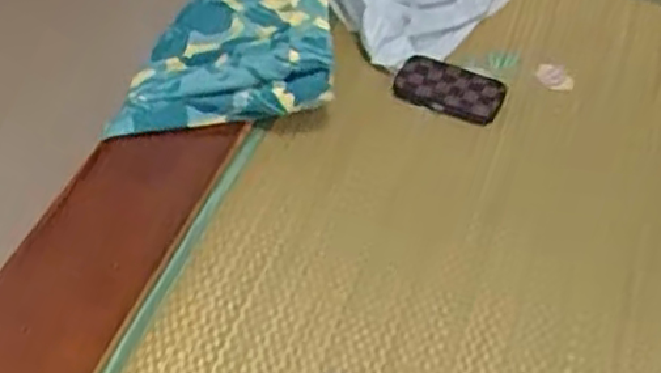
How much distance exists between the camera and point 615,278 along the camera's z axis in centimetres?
71.7

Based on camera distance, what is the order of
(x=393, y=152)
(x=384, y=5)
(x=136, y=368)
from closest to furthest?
(x=136, y=368)
(x=393, y=152)
(x=384, y=5)

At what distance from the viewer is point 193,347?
0.62m

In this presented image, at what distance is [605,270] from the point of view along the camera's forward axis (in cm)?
72.1

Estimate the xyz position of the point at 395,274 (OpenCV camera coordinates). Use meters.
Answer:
(0.053, 0.072, 0.688)

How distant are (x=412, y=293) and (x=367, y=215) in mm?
88

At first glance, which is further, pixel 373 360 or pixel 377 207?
pixel 377 207

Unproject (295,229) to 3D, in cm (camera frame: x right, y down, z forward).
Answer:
(-3.0, 3.6, 70.5)

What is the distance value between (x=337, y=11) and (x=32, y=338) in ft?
1.54

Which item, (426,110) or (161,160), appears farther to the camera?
(426,110)

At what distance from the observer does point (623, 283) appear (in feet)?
2.34

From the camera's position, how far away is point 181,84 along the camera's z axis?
2.510 ft

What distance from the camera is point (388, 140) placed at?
2.583ft

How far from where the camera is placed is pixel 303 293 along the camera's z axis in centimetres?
67.1

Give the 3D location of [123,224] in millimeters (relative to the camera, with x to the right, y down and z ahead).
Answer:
(-170, 31, 686)

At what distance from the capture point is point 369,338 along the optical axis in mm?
641

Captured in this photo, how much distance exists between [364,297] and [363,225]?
0.244 feet

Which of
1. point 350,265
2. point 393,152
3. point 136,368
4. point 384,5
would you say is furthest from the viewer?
point 384,5

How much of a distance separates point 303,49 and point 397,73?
11.8cm

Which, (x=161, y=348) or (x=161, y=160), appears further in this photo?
(x=161, y=160)

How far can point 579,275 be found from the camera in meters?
0.71

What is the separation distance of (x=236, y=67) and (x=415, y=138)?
18.0 cm

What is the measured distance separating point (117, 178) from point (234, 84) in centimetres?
14.2
